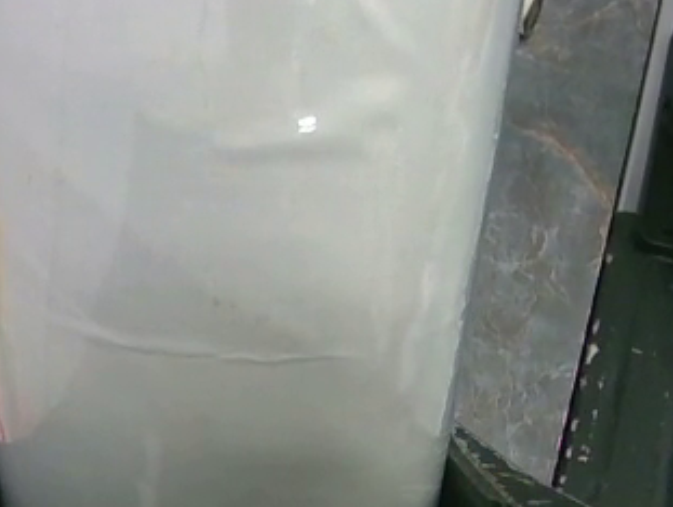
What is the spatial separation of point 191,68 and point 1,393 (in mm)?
48

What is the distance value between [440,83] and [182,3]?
2.5 cm

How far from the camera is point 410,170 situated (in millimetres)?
84

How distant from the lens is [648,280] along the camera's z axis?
467 mm

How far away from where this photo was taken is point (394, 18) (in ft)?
0.255

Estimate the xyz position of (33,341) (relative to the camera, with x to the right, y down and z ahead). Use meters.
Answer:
(-0.032, 0.009, 0.087)

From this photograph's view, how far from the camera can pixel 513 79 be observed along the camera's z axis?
0.571 metres

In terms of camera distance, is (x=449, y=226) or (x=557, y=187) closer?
(x=449, y=226)

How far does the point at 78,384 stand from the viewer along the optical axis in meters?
0.086

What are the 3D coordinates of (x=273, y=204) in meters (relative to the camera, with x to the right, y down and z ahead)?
(-0.006, -0.004, 0.079)

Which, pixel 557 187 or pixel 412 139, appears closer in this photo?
pixel 412 139

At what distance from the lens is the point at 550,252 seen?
48.2cm

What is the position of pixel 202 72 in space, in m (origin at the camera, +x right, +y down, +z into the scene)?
(-0.012, -0.016, 0.074)

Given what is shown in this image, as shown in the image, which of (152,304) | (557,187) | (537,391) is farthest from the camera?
(557,187)

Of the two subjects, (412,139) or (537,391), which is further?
(537,391)

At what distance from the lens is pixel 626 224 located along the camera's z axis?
493 mm

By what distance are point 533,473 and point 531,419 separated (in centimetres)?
2.8

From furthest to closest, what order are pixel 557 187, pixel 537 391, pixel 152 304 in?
pixel 557 187 → pixel 537 391 → pixel 152 304

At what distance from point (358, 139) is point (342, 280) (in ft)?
0.045

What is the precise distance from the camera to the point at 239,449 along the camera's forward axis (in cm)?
8.7

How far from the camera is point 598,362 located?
436 mm

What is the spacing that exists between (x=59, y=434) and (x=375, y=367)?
1.40 inches

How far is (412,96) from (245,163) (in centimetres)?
1.7
